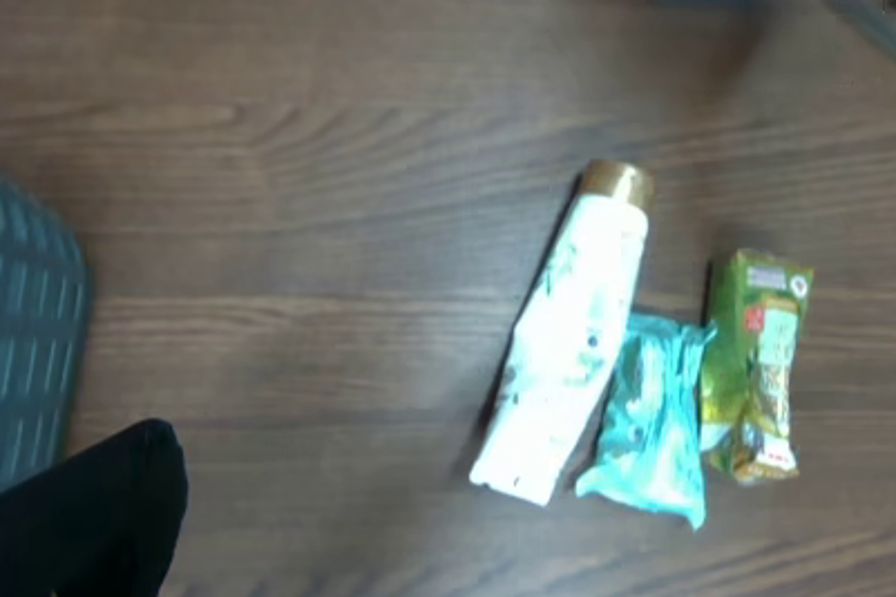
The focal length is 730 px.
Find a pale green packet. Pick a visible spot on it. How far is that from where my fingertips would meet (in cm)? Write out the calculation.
Where the fingertips would meet: pixel (547, 462), depth ≈ 9.5 cm
Pale green packet: pixel (646, 472), depth ≈ 42.5 cm
Forward = object depth − fingertip depth = 42.5 − 9.5 = 33.0 cm
Right of the fingertips ≈ 5.5 cm
Down from the fingertips ≈ 12.3 cm
Total distance = √(forward² + right² + down²) = √(33.0² + 5.5² + 12.3²) = 35.6 cm
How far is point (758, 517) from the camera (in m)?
0.466
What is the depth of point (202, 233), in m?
0.448
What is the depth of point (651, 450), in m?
0.427
